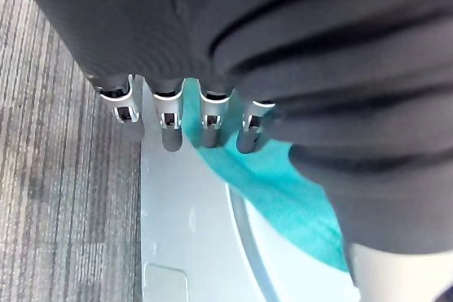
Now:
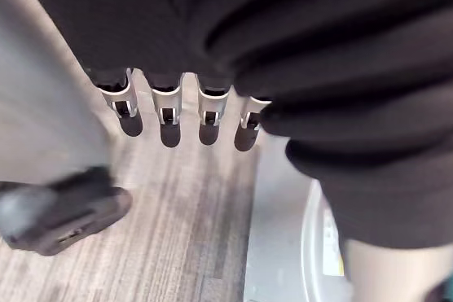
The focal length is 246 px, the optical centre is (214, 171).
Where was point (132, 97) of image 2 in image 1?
moved
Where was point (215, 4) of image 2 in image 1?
on the gripper
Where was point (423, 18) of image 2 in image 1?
on the gripper
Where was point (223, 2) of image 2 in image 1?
on the gripper
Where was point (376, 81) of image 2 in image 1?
on the gripper
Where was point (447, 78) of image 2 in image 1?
on the gripper
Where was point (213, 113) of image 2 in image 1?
moved
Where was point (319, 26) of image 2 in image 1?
on the gripper
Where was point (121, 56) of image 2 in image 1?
on the gripper
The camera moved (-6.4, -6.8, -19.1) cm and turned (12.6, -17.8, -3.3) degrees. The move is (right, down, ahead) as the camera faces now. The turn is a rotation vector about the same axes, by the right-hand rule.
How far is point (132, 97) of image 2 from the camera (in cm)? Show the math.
In image 1: it moved, so can't triangulate
Estimated depth ≈ 14.1 cm
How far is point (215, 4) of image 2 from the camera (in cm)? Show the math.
In image 1: it moves with the camera, so can't triangulate
Estimated depth ≈ 4.9 cm
